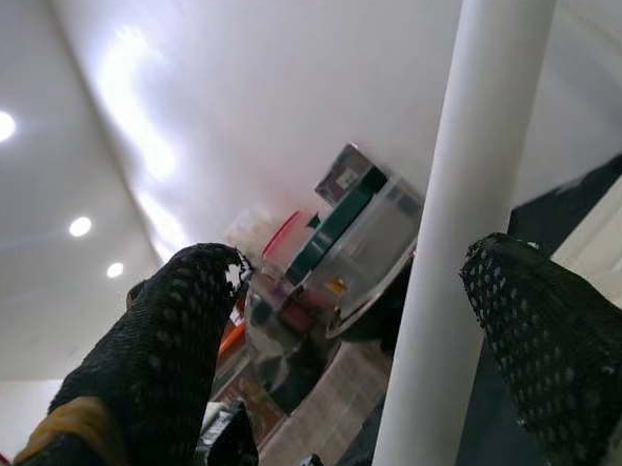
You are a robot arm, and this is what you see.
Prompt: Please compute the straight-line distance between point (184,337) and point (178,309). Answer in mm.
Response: 5 millimeters

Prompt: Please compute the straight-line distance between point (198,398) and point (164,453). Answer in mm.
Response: 11 millimeters

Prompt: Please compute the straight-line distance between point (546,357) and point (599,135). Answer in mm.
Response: 663 millimeters

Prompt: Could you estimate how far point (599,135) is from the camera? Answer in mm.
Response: It's 594 millimeters away.

